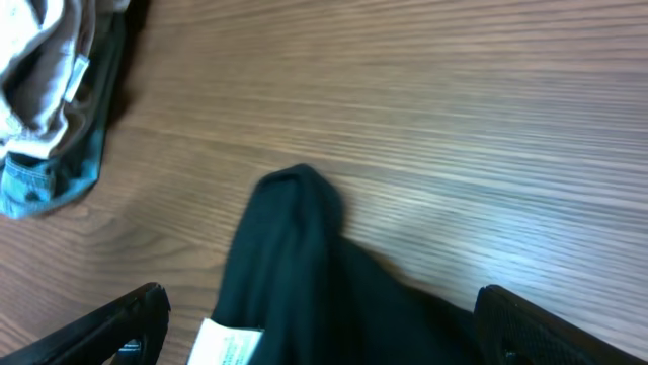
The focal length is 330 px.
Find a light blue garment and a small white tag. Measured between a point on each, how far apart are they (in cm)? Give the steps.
Light blue garment: at (42, 184), depth: about 28.4 cm
Small white tag: at (82, 61), depth: about 28.0 cm
Gap across the image: about 11.2 cm
Depth gap = 28.4 - 28.0 = 0.4 cm
Total distance = sqrt(gap across the image^2 + depth gap^2) = sqrt(11.2^2 + 0.4^2) = 11.2 cm
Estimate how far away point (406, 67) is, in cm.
24.5
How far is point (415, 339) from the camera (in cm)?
18.2
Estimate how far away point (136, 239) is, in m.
0.290
